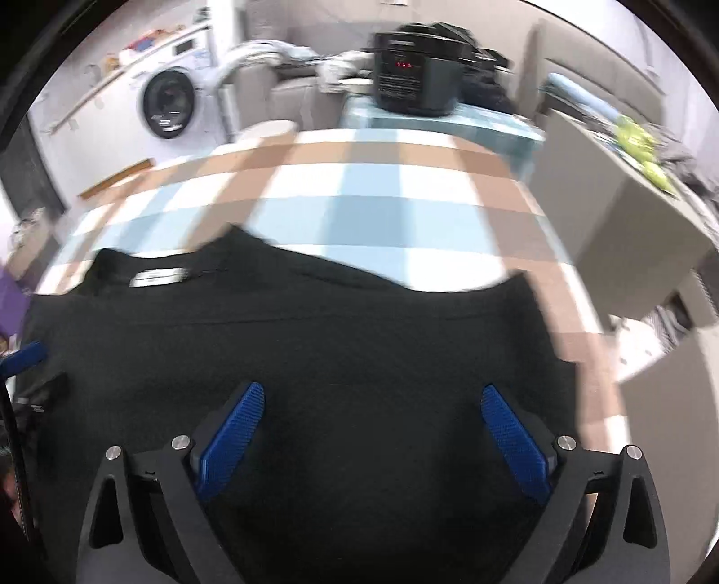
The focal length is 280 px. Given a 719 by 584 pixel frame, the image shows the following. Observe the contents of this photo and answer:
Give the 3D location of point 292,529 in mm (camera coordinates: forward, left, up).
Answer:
(83, 33, -91)

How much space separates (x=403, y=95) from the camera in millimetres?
559

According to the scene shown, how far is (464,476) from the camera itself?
96mm

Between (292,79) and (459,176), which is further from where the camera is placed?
(292,79)

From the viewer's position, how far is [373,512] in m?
0.089

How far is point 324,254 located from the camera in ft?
0.601

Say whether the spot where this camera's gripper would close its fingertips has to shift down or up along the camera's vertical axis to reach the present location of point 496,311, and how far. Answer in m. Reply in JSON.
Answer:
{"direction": "up", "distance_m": 0.036}

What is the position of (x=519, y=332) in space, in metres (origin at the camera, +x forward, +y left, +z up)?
(0.131, -0.079, -0.012)

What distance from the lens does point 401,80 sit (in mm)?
522

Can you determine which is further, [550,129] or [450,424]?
[550,129]

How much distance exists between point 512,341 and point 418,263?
81mm

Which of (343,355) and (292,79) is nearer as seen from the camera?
(343,355)

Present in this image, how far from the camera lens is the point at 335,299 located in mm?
146

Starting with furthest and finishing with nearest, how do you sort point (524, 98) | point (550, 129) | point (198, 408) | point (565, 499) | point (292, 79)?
point (524, 98), point (292, 79), point (550, 129), point (198, 408), point (565, 499)

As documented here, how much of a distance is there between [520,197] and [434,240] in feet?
0.436

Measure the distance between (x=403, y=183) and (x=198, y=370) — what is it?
0.731ft

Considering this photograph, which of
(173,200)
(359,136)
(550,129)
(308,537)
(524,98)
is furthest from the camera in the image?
(524,98)

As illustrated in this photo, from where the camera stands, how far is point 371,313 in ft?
0.464

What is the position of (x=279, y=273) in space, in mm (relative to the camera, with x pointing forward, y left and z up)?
(154, 54, 21)

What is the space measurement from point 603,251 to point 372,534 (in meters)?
0.594

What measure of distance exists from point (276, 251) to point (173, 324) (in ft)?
0.266

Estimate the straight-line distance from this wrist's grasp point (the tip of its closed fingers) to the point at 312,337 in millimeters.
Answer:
38

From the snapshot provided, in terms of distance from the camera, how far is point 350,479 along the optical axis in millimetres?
97

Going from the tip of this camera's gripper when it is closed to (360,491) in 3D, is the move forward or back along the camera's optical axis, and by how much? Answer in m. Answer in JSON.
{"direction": "back", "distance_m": 0.035}

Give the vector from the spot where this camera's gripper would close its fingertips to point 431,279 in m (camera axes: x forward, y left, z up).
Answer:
(0.044, -0.038, 0.056)

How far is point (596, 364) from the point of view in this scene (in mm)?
138

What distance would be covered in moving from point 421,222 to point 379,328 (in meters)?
0.108
